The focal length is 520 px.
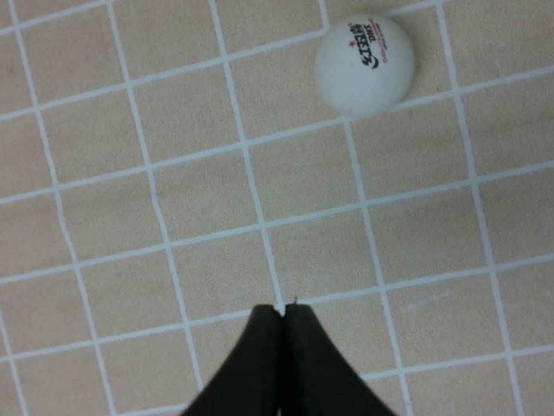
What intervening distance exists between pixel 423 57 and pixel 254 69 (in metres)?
0.074

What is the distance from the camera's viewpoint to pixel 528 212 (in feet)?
0.745

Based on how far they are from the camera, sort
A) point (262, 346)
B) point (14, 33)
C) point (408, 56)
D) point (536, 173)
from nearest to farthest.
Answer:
point (262, 346) < point (408, 56) < point (536, 173) < point (14, 33)

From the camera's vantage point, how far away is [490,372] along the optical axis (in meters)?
0.234

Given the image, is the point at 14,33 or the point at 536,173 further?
the point at 14,33

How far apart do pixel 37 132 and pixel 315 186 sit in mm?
136

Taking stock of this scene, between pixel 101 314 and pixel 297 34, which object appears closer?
pixel 297 34

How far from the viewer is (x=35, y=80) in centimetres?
25.0

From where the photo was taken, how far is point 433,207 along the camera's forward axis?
0.760 ft

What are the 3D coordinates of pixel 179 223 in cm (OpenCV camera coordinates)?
(-4.6, 0.8, 24.7)

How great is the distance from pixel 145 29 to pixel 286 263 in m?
0.126

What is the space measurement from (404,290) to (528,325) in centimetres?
5.5

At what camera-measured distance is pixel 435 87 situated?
22.8cm

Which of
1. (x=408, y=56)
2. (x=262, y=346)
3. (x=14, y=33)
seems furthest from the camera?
(x=14, y=33)

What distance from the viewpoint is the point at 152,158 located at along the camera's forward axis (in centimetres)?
24.6

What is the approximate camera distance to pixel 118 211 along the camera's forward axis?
0.820 feet

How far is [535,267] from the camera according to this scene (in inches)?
9.00

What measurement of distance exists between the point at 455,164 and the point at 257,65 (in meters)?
0.098

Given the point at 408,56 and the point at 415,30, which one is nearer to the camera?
the point at 408,56

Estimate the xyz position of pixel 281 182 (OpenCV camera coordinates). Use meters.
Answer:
(0.002, -0.012, 0.239)

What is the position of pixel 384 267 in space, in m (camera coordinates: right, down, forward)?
(0.049, 0.027, 0.237)

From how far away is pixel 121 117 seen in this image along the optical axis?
246 mm

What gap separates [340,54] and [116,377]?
0.608ft
